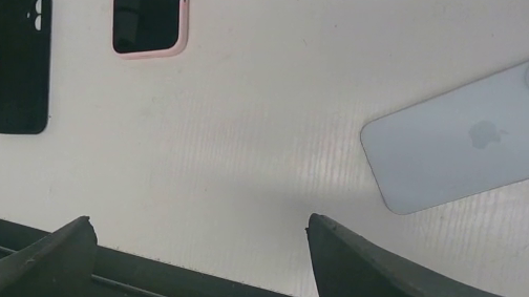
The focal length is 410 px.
Question: I need to center on the pink case at (181, 43). Shift left or right?
Answer: left

Question: Distance from the jaw tips to the pale phone at (468, 142) along the approach axis? Give it in inches.
Answer: around 4.2 in

Question: Teleop check — nudging the hand 4 in forward, would it still be short of the pink case at (181, 43)? Write 1 for yes and 0 for no.
Answer: 1

Question: sideways offset the pale phone at (468, 142) vs gripper
Give it in inches.
Answer: 7.0 in right

